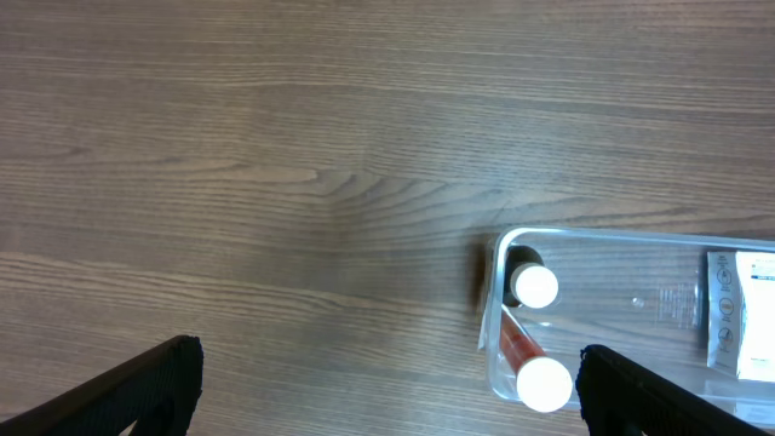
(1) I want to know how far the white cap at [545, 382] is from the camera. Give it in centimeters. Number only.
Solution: 24.9
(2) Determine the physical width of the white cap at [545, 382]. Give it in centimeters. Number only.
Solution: 3.5
